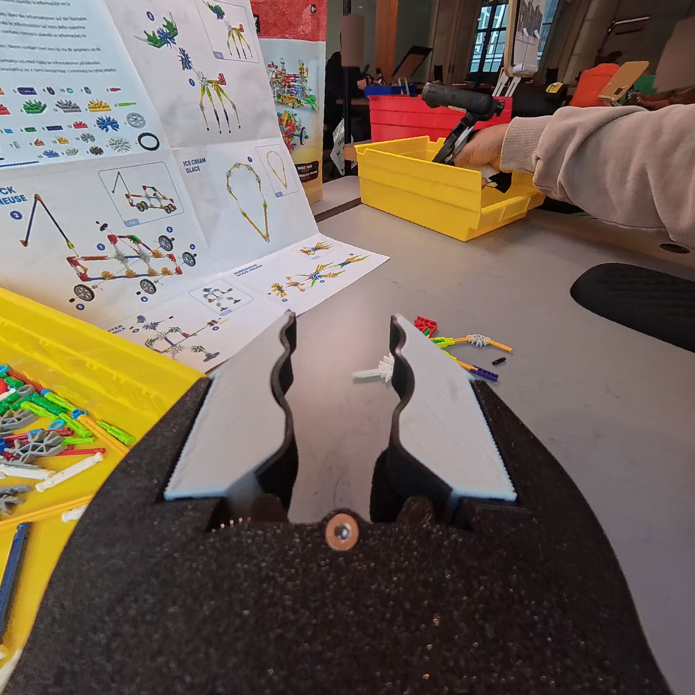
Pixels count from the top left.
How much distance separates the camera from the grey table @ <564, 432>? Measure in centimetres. 21.9 cm
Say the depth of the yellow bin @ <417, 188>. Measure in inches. 19.4 in
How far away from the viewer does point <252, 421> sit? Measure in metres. 0.079 m
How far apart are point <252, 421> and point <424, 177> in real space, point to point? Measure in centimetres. 51.4 cm
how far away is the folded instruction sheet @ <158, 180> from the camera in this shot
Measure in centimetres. 31.9 cm
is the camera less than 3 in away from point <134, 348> No
